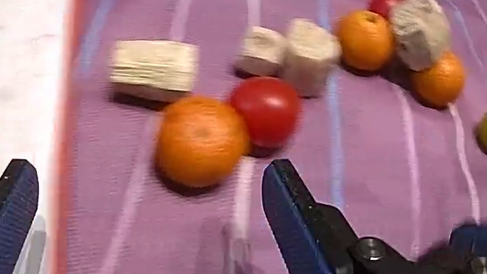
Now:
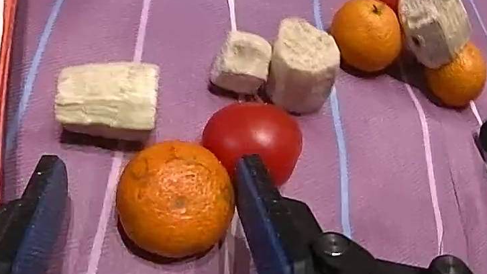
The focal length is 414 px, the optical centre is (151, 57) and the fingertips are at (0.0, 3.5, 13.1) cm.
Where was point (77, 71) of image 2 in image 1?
[128, 44]
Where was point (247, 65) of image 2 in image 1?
[264, 52]
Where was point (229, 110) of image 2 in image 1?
[249, 83]
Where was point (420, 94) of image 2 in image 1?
[406, 93]
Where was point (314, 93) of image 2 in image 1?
[318, 79]
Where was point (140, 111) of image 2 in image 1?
[179, 77]
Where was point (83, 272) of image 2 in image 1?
[123, 200]
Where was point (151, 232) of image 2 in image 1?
[180, 157]
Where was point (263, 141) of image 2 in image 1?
[273, 105]
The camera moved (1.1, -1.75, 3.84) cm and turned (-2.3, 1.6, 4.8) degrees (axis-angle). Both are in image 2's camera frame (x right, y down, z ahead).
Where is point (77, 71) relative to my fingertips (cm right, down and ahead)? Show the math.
Same point in image 1: (128, 44)
Lens distortion: small
With the camera's turn undone = (128, 44) rotated by (2.3, -1.6, -4.8) degrees = (115, 30)
Disparity in y = 30 − 71 = -41 px
Pixels from centre = 30 − 57 = -27 px
Depth = (focal length × move down − pixels from centre × move ahead) / disparity = (414 × (-1.75) − (-27) × 3.84) / (-41) = (-724.5 − (-103.68)) / (-41) = -620.82 / (-41) = 15.1 cm
Right of the camera = (x − centre x) × depth / focal length = (77 − 151) × 15.1 / 414 = -2.7 cm
Down from the camera = (y − centre y) × depth / focal length = (71 − 57) × 15.1 / 414 = 0.5 cm
Offset = (right, down, depth) − fingertips = (-2.7, 0.5, 15.1) − (0.0, 3.5, 13.1) = (-2.7, -3.0, 2.0) cm
Between the fingers? no
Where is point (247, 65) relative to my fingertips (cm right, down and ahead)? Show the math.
Same point in image 1: (264, 52)
Lens distortion: small
With the camera's turn undone = (264, 52) rotated by (2.3, -1.6, -4.8) degrees = (250, 27)
Disparity in y = 27 − 65 = -38 px
Pixels from centre = 27 − 57 = -30 px
Depth = (focal length × move down − pixels from centre × move ahead) / disparity = (414 × (-1.75) − (-30) × 3.84) / (-38) = (-724.5 − (-115.2)) / (-38) = -609.3 / (-38) = 16.0 cm
Right of the camera = (x − centre x) × depth / focal length = (247 − 151) × 16.0 / 414 = 3.7 cm
Down from the camera = (y − centre y) × depth / focal length = (65 − 57) × 16.0 / 414 = 0.3 cm
Offset = (right, down, depth) − fingertips = (3.7, 0.3, 16.0) − (0.0, 3.5, 13.1) = (3.7, -3.2, 2.9) cm
Between the fingers? no
